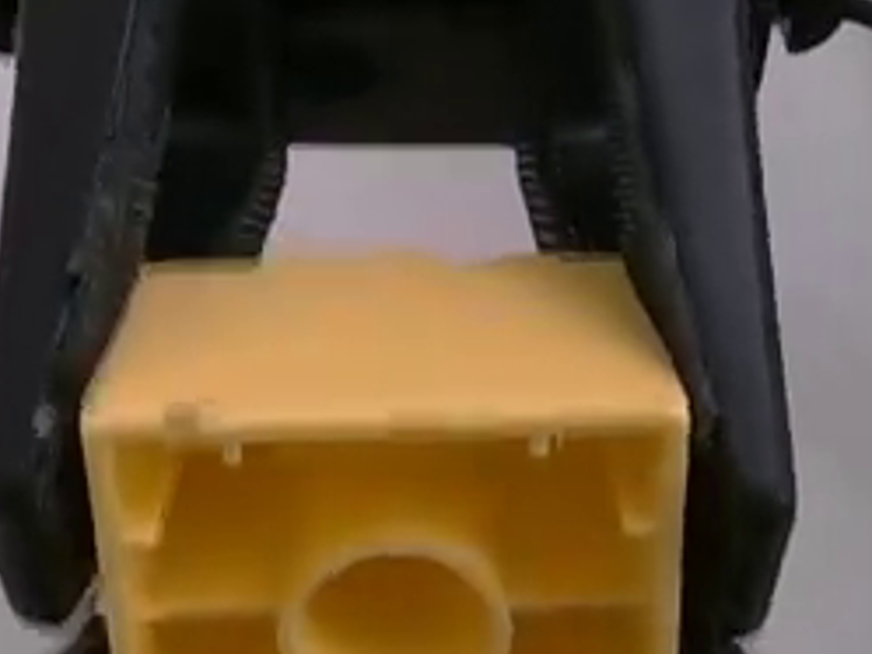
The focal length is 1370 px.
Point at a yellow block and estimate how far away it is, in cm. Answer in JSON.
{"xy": [390, 477], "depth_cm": 7.7}
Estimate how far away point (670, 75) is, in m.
0.09
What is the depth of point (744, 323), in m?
0.08
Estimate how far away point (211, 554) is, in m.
0.08
